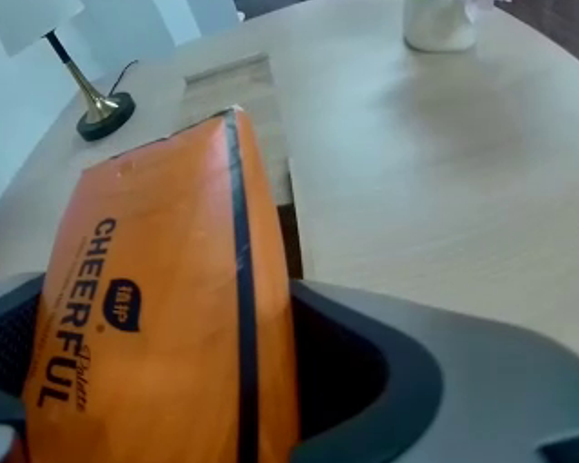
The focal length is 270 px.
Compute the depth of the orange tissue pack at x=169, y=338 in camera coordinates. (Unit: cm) About 7.6 cm.
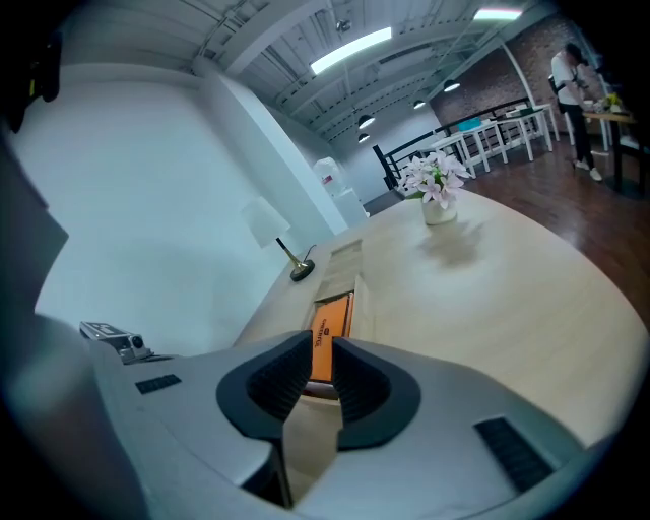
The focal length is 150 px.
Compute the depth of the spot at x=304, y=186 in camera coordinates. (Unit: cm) About 112.9 cm.
